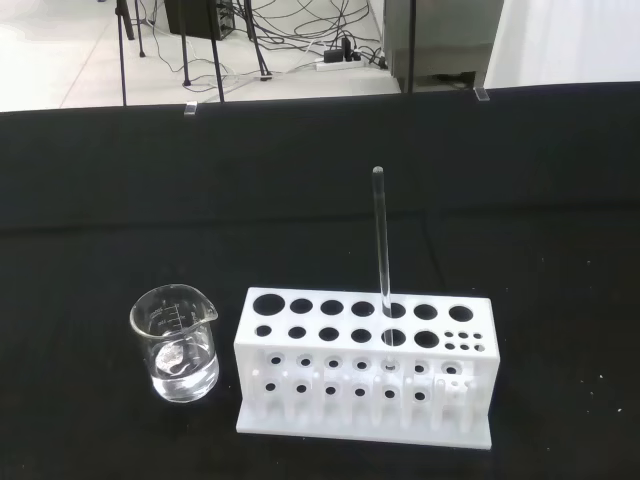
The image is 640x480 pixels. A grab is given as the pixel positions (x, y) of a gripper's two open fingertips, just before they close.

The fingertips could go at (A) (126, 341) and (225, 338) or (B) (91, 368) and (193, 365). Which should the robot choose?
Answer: A

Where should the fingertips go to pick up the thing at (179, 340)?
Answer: [[127, 346], [225, 317]]

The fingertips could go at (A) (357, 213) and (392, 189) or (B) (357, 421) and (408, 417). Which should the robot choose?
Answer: A

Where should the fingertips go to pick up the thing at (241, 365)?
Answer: [[369, 213], [370, 191]]

